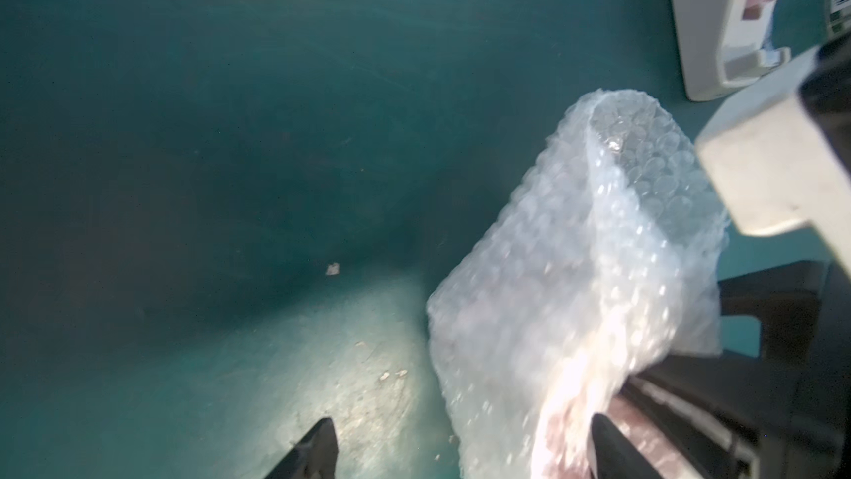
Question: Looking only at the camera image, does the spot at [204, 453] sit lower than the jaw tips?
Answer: yes

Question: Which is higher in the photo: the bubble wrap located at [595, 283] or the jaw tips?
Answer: the bubble wrap located at [595, 283]

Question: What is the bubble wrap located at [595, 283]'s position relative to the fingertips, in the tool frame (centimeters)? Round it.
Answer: 4 cm right, 2 cm up, 3 cm forward

